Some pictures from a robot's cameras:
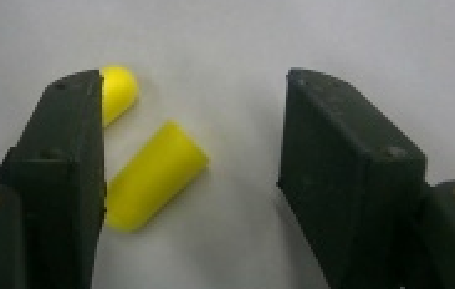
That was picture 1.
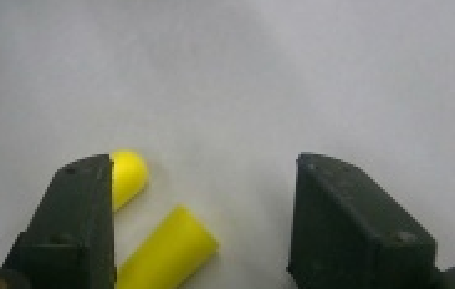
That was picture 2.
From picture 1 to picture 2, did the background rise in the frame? No
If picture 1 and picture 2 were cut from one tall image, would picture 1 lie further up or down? Down
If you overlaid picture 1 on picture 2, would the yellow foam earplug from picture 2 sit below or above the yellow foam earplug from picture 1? Below
